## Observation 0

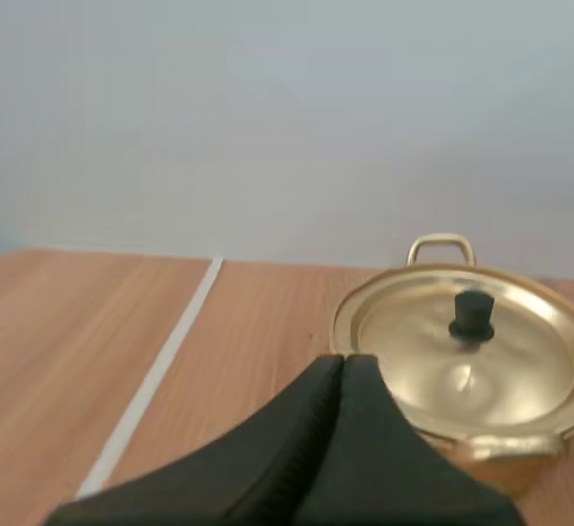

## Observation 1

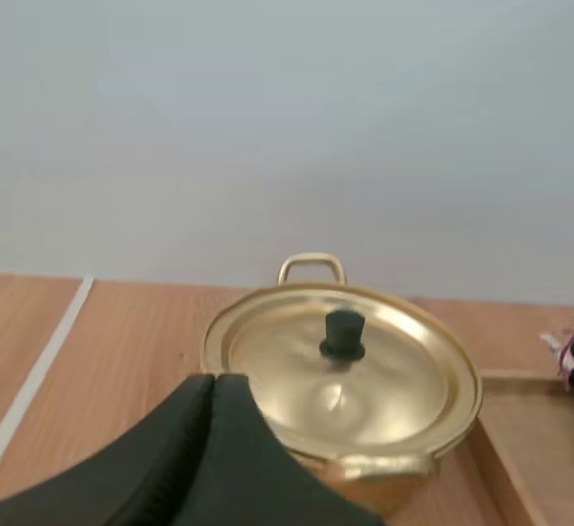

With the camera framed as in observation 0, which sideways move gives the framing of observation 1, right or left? right
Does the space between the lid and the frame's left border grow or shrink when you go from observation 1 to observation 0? grow
